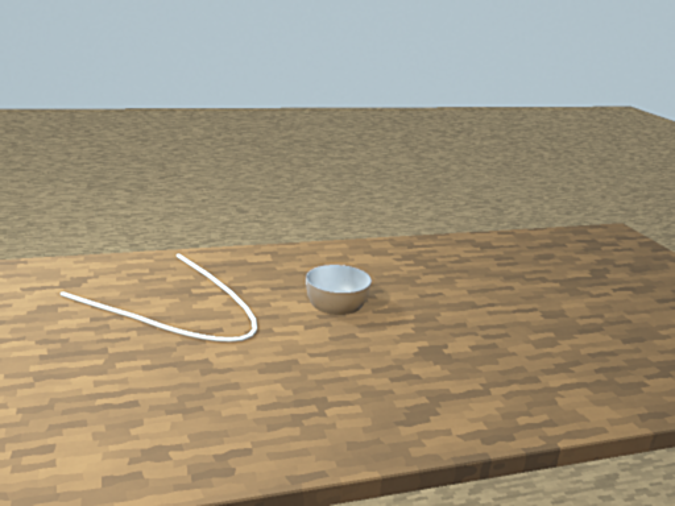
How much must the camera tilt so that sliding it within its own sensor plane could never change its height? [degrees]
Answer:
67 degrees
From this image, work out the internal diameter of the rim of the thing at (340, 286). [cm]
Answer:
10.1 cm
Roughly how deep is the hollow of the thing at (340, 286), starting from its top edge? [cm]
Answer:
4.0 cm
